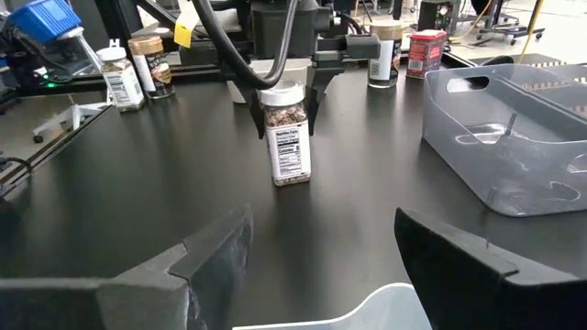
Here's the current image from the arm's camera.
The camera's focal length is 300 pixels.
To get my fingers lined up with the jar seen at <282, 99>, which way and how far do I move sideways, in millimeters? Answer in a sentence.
The side offset from the fingertips to the jar seen at <282, 99> works out to 24mm left.

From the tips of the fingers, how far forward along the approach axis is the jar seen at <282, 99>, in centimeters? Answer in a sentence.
In the gripper's forward direction, the gap from the tips to the jar seen at <282, 99> measures 19.1cm.

